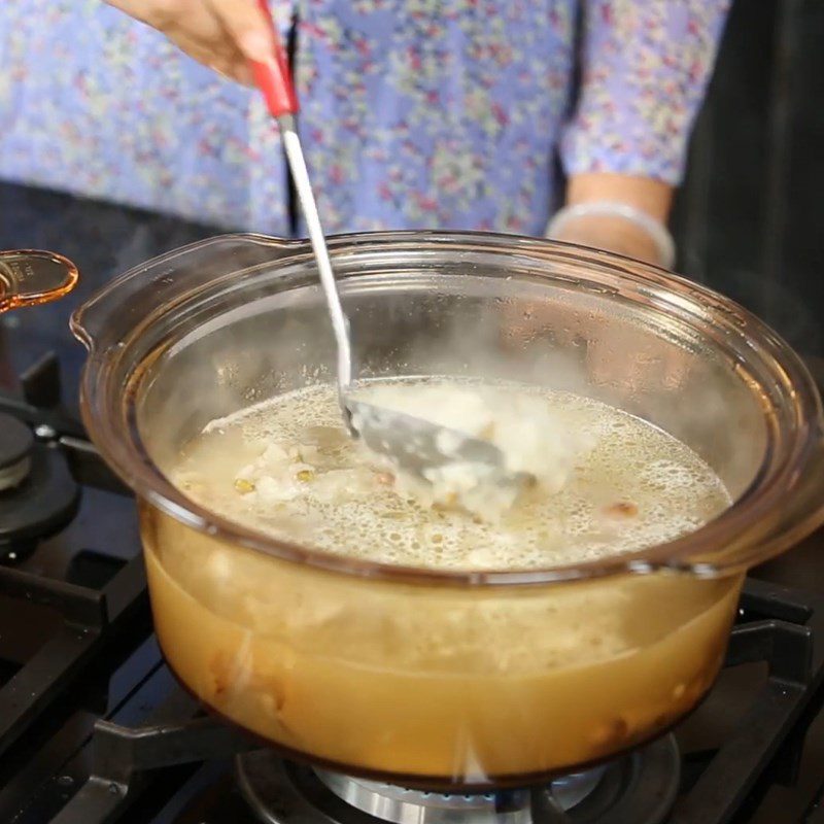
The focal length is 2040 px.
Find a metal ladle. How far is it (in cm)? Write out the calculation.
Pixel: (368, 416)
Edge pixels: (261, 0), (430, 478)
Span in the image = sqrt((430 - 261)**2 + (478 - 0)**2) = 507 px
Physical span ~ 21.0 cm
Distance from the camera = focal length * physical span / span in the image = 2040 * 21.0 / 507 = 84.5 cm
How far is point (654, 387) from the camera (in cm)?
90.2
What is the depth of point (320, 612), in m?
0.728
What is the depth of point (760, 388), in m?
0.827
